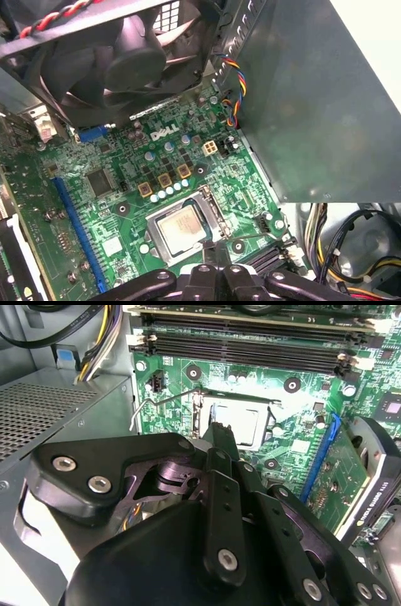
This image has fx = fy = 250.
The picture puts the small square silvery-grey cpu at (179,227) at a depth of 0.209 m.
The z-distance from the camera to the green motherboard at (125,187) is 0.210 m.
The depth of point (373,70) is 0.104 m.
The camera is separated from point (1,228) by 0.133 m.
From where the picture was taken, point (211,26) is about 0.129 m away.
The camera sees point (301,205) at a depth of 0.244 m.
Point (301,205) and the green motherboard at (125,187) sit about 0.169 m from each other.
